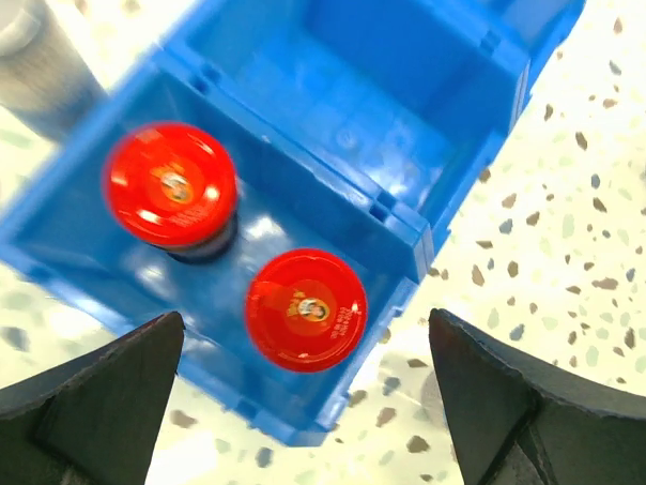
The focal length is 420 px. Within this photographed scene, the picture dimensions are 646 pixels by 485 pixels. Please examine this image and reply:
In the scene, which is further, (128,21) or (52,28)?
(128,21)

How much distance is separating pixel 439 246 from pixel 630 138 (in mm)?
299

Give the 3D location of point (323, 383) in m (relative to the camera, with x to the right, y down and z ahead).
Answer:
(0.000, 0.108, 0.319)

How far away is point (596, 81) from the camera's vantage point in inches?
17.80

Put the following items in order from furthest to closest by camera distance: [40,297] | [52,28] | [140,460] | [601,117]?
[601,117] → [40,297] → [52,28] → [140,460]

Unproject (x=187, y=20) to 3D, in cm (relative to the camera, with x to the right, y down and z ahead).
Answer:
(-8.4, -13.8, 26.1)

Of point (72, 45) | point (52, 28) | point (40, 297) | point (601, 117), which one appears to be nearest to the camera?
point (52, 28)

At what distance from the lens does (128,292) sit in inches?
11.75

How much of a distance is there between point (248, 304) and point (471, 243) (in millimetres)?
257

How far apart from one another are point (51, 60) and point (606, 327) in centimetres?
50.8

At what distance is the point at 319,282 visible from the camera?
0.23 metres

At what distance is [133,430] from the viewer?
0.11 m

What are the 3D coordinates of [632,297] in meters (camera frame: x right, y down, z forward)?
(0.321, 0.057, 0.421)

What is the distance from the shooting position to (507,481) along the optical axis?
8.4cm

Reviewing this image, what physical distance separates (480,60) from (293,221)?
0.631 feet

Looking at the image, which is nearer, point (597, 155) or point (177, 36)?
point (177, 36)

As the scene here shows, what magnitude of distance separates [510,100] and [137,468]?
333 mm

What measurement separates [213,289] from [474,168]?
0.786 ft

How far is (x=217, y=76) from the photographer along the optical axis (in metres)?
0.26

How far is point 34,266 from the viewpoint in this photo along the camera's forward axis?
22.6 centimetres

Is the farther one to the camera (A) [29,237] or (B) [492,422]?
(A) [29,237]

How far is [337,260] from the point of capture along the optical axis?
0.23 m

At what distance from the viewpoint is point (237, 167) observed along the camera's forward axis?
0.34 metres
